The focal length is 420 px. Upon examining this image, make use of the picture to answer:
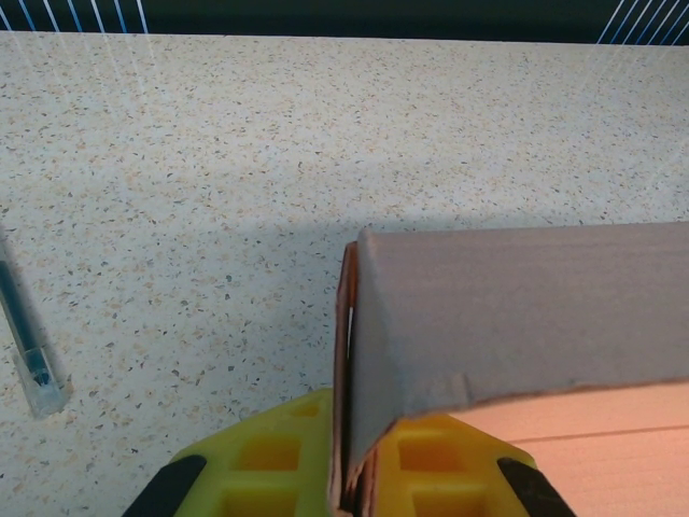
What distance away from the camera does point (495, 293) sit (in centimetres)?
7.1

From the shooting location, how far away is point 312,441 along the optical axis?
2.68 inches

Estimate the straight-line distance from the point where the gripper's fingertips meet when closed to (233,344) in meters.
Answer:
0.131

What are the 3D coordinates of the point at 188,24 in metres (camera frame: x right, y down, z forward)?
(-0.147, -0.220, 0.391)

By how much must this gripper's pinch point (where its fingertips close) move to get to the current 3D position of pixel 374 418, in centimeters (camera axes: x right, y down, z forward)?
(0.3, -1.1, -3.1)

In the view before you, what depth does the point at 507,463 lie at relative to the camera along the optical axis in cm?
6.1

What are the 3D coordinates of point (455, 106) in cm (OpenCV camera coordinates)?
(9.6, -13.1, 36.1)

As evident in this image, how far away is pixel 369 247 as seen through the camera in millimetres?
79

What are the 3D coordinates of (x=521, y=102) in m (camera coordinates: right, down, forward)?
(0.161, -0.140, 0.377)

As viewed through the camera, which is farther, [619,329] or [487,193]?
[487,193]

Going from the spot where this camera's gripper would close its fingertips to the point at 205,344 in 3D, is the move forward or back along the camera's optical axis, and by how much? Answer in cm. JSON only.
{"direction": "forward", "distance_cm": 11.6}

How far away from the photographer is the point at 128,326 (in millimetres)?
210

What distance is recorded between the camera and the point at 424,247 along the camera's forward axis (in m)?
0.079

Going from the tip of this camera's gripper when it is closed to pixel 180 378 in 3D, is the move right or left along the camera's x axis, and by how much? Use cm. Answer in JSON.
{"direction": "left", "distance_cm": 7.9}

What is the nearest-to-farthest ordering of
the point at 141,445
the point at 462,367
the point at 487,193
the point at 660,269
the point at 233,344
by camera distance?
the point at 462,367 < the point at 660,269 < the point at 141,445 < the point at 233,344 < the point at 487,193

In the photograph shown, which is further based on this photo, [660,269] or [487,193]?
[487,193]

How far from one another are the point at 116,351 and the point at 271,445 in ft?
0.539

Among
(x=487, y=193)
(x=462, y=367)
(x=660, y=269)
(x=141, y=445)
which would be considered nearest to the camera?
(x=462, y=367)

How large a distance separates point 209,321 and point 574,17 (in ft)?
1.679

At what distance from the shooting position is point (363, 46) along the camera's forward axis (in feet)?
1.314

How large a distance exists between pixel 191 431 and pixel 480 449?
157mm

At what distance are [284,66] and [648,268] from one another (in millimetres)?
349

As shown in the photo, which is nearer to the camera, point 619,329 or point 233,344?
point 619,329

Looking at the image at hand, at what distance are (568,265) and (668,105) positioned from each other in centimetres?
45.7

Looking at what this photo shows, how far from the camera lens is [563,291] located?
0.073 metres

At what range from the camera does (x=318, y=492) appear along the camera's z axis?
0.055 meters

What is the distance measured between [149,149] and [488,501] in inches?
11.63
